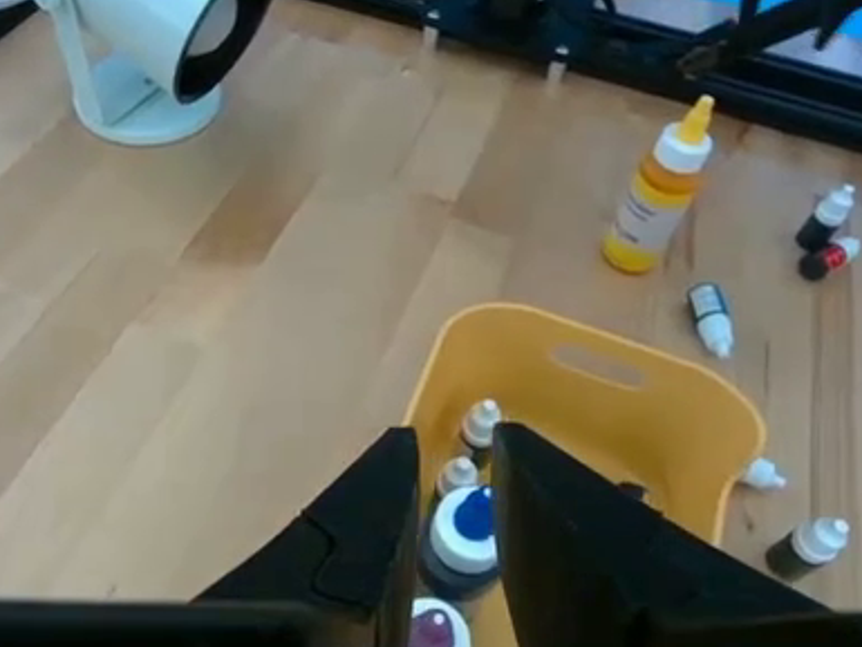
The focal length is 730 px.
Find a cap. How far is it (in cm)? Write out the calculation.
Pixel: (460, 533)
Edge pixels: (457, 491), (465, 571)
Span in pixels = sqrt((465 - 457)^2 + (571 - 491)^2) = 80 px
Actual span: about 2.7 cm
Distance from the camera = focal length * actual span / span in pixels = 730 * 2.7 / 80 = 24.6 cm
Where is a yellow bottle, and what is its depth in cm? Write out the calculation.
Pixel: (668, 175)
Edge pixels: (622, 270), (708, 98)
Span in pixels = sqrt((708 - 622)^2 + (270 - 98)^2) = 192 px
Actual span: about 11.1 cm
Distance from the camera = focal length * actual span / span in pixels = 730 * 11.1 / 192 = 42.2 cm
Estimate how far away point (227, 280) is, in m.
0.44
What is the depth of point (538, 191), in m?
0.51
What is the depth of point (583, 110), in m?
0.57
